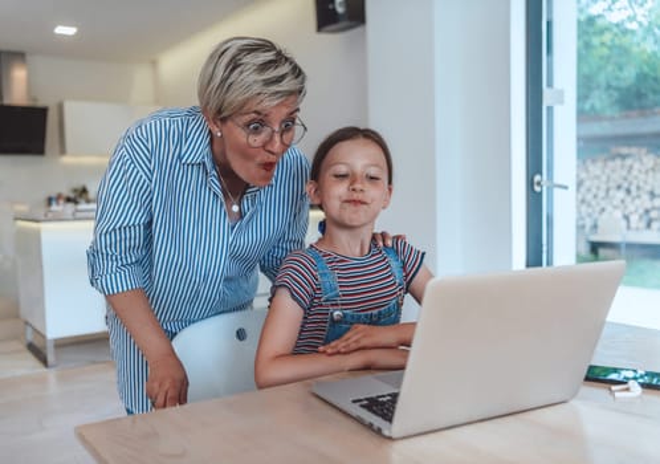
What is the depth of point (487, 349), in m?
0.68
